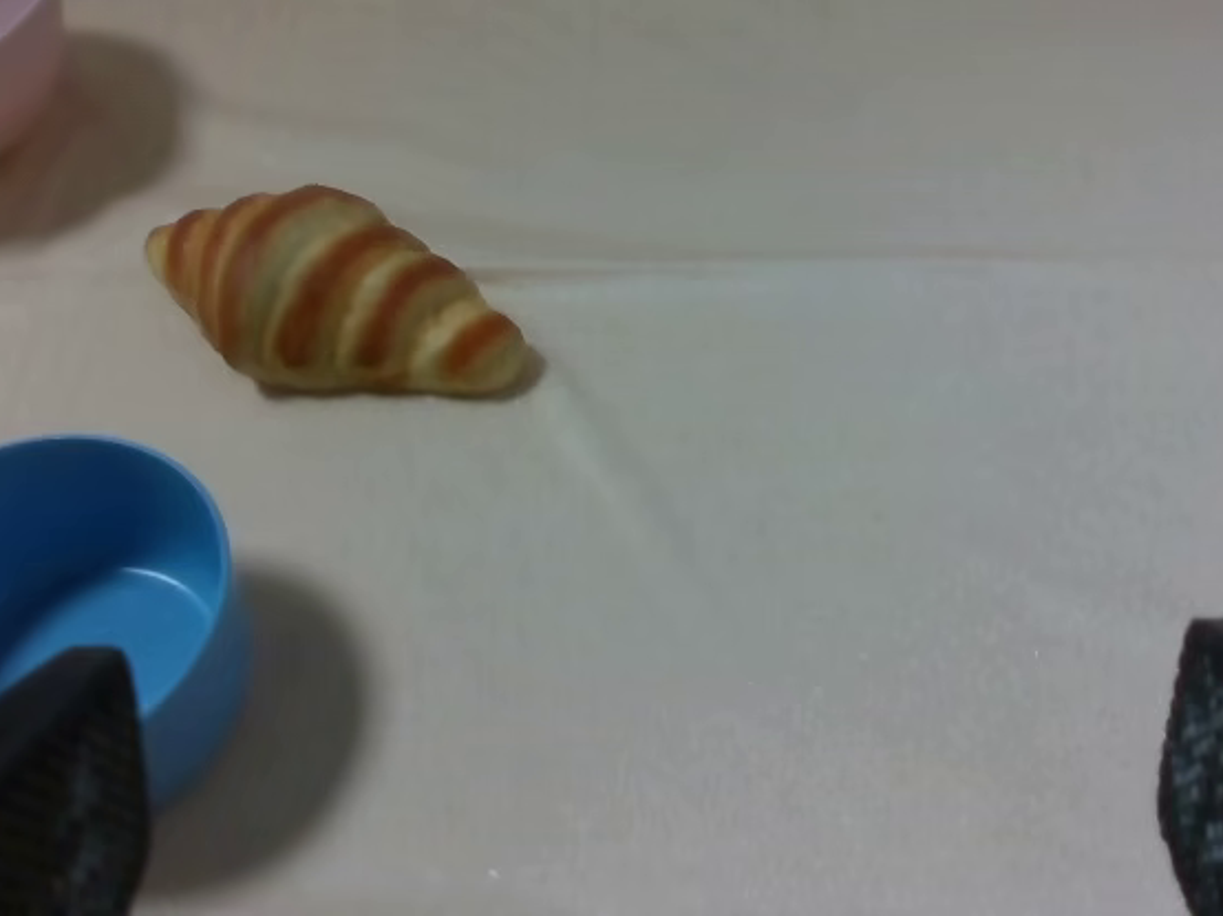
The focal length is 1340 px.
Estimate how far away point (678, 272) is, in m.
0.528
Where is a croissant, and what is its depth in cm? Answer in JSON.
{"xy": [336, 294], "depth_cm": 46.7}
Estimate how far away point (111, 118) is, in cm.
59.2
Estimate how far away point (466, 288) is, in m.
0.485
